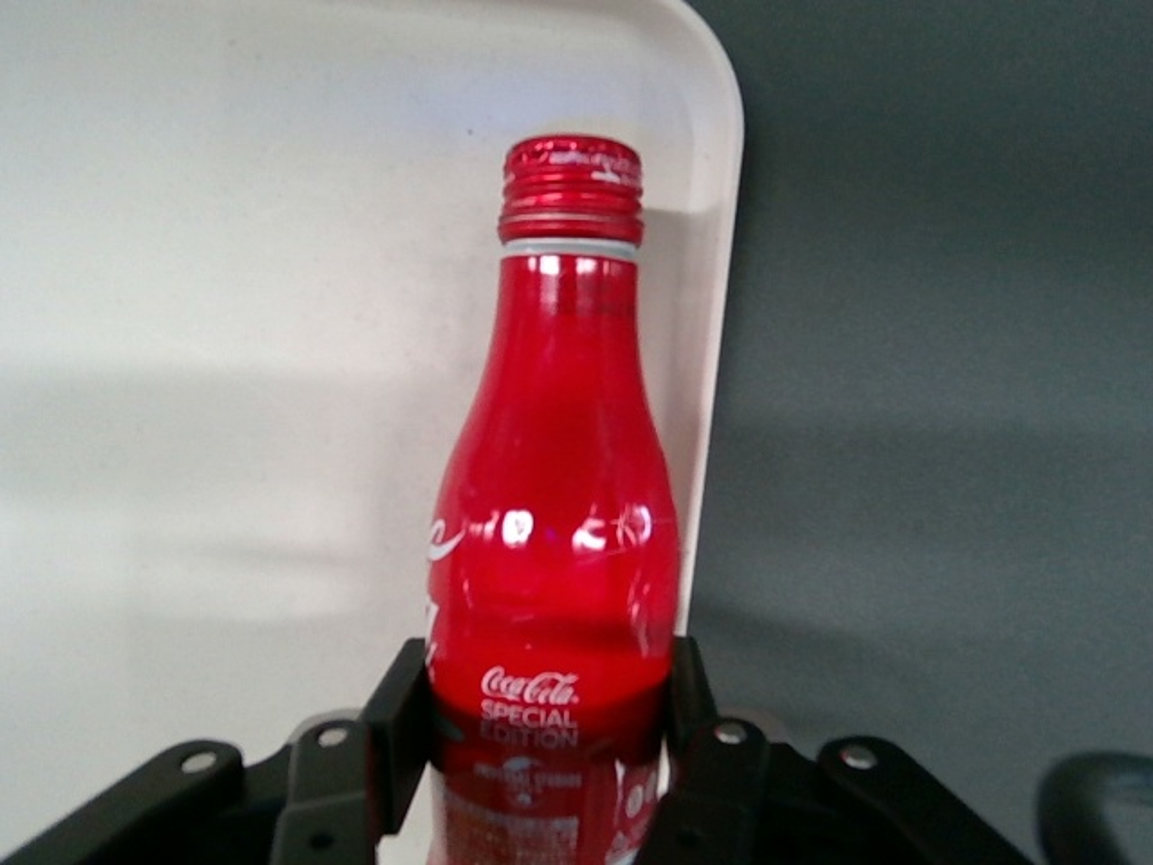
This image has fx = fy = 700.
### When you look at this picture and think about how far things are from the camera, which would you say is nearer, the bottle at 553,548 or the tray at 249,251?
bottle

